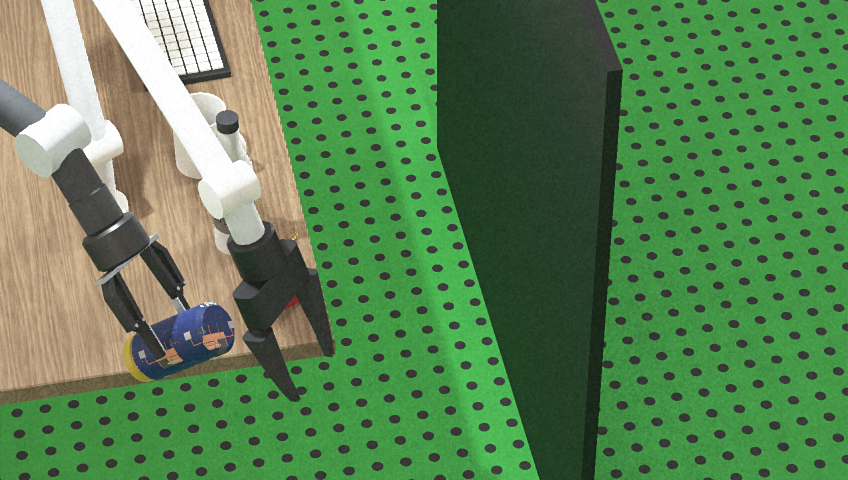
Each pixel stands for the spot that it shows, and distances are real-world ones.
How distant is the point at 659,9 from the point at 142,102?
57.53 inches

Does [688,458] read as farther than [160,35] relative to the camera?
Yes

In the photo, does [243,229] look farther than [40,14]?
No

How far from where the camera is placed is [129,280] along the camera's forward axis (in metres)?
3.47

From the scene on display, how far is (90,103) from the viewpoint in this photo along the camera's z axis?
11.138 ft

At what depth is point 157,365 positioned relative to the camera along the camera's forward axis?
9.512ft

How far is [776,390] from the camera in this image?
4.17 m

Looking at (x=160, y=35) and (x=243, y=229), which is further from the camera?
(x=160, y=35)

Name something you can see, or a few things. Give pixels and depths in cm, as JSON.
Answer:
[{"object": "jar", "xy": [181, 342], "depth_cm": 286.6}]

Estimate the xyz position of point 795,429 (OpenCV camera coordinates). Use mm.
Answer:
(607, 310, 4111)

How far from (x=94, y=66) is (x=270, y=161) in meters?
0.35

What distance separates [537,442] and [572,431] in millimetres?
309

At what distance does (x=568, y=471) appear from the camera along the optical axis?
377.8 centimetres

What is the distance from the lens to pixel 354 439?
4.10 m

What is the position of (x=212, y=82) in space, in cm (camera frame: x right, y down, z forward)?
(-31.6, -23.6, 376.1)

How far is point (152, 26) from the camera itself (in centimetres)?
382.8

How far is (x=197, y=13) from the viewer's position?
151.64 inches

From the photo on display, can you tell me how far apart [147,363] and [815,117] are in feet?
6.79
